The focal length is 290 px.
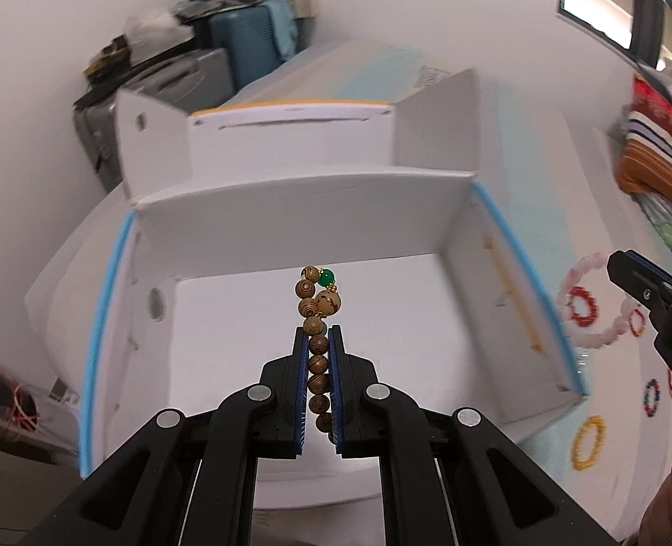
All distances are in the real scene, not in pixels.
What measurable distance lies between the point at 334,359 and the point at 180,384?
0.743ft

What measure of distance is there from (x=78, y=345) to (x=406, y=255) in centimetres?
44.1

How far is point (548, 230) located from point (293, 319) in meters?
0.45

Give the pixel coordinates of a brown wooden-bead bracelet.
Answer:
[318, 297]

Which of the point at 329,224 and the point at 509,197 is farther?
the point at 509,197

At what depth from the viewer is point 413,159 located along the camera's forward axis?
406 mm

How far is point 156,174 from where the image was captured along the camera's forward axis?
26.2 cm

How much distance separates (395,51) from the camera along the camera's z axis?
865 mm

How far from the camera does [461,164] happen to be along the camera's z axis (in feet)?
0.93

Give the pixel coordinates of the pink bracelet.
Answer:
(575, 284)

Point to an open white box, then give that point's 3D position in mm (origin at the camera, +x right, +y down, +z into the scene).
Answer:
(299, 221), at (-34, -49, 276)

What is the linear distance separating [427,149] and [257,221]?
9.74 inches

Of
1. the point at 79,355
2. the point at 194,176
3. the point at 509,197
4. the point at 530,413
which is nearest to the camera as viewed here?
the point at 530,413

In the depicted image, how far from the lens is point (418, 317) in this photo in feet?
0.99

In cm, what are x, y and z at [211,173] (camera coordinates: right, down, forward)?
(-19.9, -16.0, 42.2)

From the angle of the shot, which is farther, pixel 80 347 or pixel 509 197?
pixel 509 197

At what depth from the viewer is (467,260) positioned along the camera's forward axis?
0.30m

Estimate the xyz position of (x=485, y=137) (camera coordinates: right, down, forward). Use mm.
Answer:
(368, -323, 587)

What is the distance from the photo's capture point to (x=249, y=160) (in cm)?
42.7

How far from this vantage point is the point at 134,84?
1.546 feet
